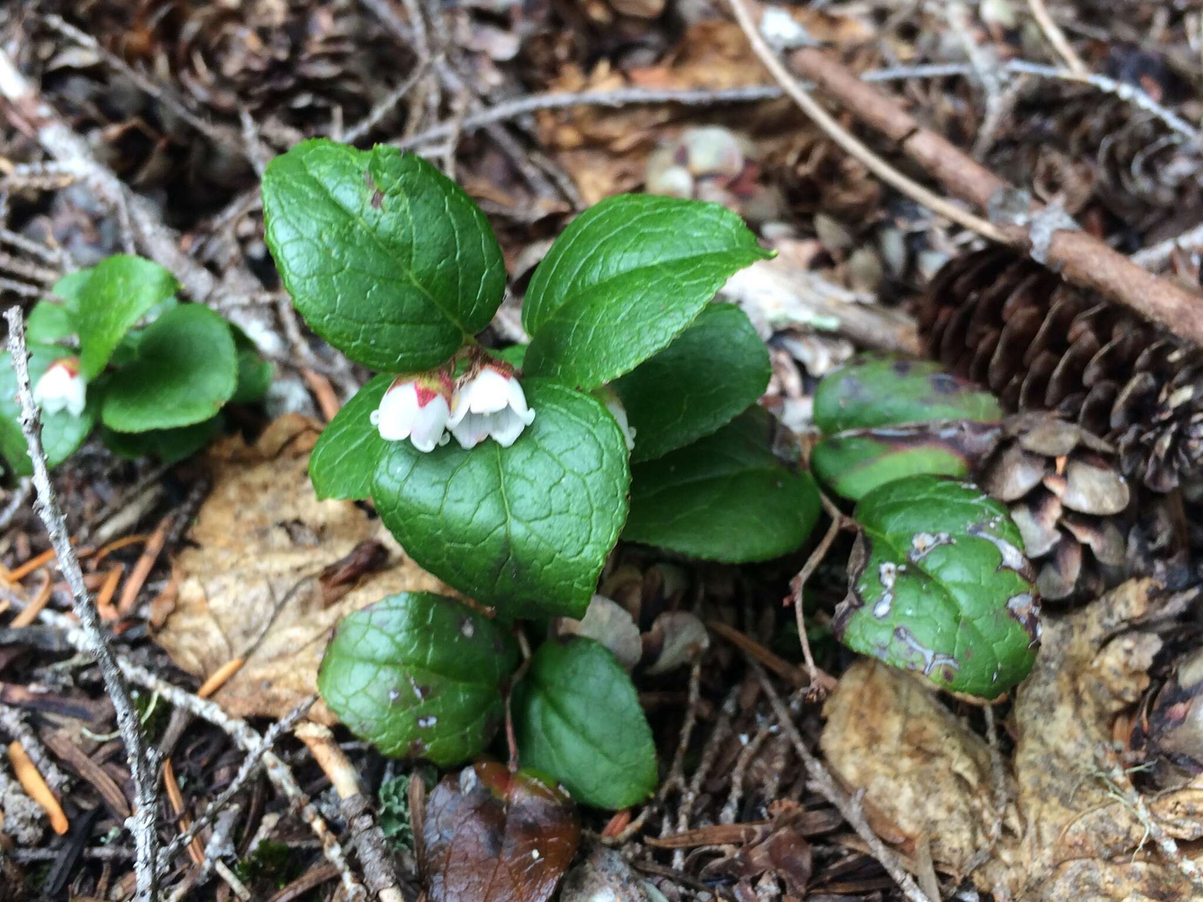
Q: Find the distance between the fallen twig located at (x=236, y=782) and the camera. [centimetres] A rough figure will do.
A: 10
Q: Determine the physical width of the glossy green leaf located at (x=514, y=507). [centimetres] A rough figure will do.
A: 2
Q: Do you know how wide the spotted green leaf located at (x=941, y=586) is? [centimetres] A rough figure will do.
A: 2
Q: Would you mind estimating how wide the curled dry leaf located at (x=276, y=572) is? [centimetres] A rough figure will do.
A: 3
